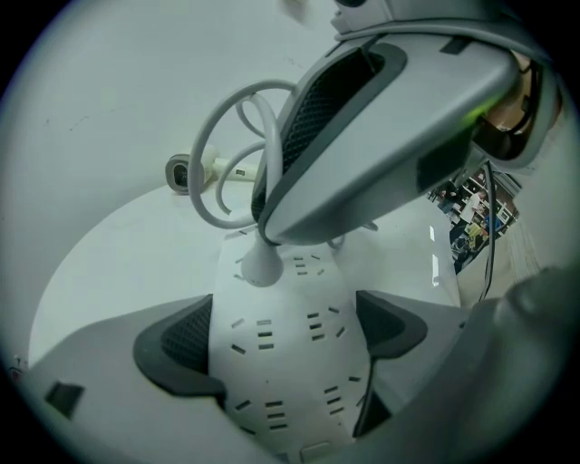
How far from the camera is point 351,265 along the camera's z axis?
0.14 m

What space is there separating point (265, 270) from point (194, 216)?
14.5 centimetres

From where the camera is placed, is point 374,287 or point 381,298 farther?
point 374,287

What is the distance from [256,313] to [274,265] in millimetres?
34

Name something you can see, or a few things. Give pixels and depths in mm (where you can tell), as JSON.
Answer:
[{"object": "white plug", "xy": [261, 265], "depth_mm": 94}, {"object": "white slotted power strip", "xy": [272, 381]}]

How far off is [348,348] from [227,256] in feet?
0.37

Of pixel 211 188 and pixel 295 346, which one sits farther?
pixel 211 188

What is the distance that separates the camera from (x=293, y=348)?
0.07m

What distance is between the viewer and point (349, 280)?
12.9cm

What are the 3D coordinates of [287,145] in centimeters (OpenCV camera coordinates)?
(-0.1, -4.0, 5.8)

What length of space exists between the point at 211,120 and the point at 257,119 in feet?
1.07

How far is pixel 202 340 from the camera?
0.202 feet

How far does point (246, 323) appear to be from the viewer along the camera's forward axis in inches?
2.96

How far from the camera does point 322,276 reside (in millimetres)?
102

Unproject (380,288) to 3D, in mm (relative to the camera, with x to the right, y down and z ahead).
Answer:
(98, 62, 125)

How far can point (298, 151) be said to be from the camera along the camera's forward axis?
0.201ft

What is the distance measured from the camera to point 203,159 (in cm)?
19.7
